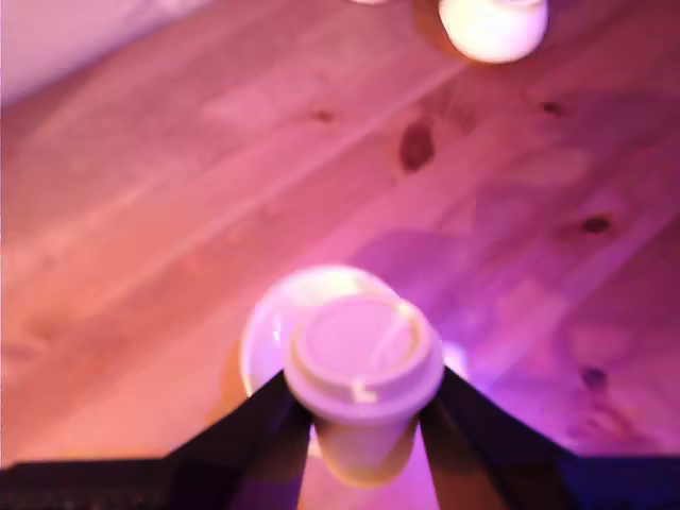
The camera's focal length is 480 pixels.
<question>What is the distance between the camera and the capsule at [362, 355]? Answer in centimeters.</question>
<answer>9.5 cm.</answer>
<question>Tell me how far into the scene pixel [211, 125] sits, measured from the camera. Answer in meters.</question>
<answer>0.361 m.</answer>
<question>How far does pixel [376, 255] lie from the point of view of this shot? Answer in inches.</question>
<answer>12.7 in.</answer>
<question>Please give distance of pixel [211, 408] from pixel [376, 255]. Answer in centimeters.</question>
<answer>14.0 cm.</answer>
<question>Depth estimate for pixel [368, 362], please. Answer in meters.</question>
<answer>0.093 m.</answer>
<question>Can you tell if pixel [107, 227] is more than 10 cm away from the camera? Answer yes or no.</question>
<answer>Yes.</answer>
